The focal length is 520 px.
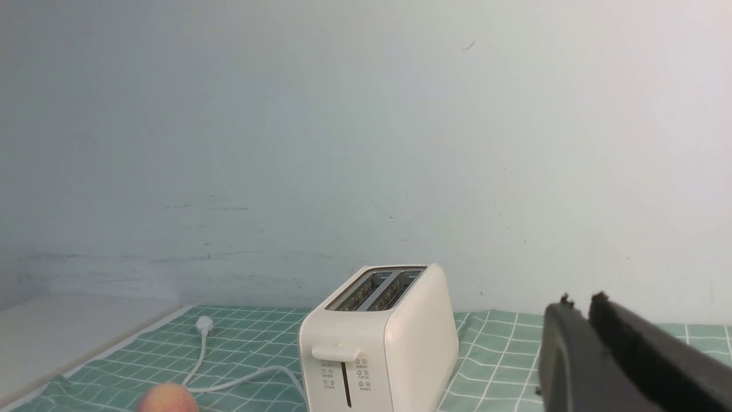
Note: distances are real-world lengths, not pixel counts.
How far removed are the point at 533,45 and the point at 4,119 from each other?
137.0 centimetres

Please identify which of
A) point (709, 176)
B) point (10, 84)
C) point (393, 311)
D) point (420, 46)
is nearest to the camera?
point (393, 311)

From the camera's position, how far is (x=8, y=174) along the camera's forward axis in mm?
1451

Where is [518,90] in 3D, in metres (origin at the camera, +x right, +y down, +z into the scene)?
(0.220, -0.194, 0.808)

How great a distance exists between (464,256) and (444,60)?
338mm

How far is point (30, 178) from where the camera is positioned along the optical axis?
141.3 cm

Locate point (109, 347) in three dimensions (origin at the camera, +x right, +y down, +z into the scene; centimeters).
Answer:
(-57.5, 28.4, 112.2)

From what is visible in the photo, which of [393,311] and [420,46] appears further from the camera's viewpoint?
[420,46]

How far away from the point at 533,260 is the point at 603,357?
2.675 ft

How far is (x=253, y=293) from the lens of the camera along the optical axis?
117.9cm

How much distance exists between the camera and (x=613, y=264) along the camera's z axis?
81.5 centimetres

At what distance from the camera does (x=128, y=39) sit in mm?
1123

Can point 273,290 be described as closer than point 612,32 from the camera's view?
No

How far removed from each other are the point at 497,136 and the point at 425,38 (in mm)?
200

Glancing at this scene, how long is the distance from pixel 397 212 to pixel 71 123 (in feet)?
2.866

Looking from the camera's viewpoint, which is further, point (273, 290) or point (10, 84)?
point (10, 84)

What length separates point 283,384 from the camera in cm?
81.5

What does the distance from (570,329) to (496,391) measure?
651 mm

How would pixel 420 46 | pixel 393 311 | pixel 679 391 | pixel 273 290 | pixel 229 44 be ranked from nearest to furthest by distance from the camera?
pixel 679 391
pixel 393 311
pixel 420 46
pixel 229 44
pixel 273 290

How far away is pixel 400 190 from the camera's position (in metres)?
0.944

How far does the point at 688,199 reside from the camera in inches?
29.35

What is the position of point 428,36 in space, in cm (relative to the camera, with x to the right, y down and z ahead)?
(8.3, -29.1, 84.7)

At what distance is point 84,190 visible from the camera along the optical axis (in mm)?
1326
